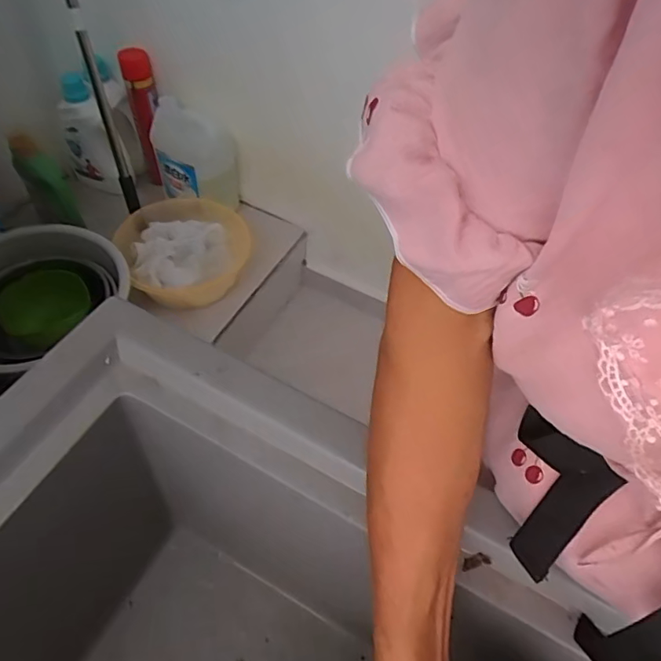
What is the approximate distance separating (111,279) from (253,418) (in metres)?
0.81

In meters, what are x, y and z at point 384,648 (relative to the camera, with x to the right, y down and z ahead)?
(0.025, 0.147, 0.230)

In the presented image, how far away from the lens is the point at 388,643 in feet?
0.75

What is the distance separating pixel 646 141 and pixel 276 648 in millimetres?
486

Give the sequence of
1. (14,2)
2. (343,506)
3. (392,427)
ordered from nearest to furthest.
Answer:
(392,427) < (343,506) < (14,2)

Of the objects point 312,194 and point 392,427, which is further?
point 312,194

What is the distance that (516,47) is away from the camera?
0.15 m

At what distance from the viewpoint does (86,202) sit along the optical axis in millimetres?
1183

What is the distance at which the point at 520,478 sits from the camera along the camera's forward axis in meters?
0.29

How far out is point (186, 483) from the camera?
503 mm

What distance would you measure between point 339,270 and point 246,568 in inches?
37.12

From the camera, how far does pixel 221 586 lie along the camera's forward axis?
0.48 metres

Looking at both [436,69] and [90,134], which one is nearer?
[436,69]

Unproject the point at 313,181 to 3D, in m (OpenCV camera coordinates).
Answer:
(-0.041, -0.364, 1.217)

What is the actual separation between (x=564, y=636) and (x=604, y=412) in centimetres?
18.0

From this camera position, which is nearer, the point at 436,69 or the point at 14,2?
the point at 436,69

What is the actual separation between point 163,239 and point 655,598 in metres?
1.07

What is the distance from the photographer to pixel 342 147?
3.816ft

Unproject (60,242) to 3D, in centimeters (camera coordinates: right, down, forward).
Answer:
(-53.5, -17.3, 98.3)

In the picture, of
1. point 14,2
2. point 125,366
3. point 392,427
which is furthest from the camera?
point 14,2

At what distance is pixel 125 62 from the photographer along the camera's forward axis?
1.01 m

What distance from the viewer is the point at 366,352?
137.6 centimetres

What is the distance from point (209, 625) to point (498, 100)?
0.49 metres
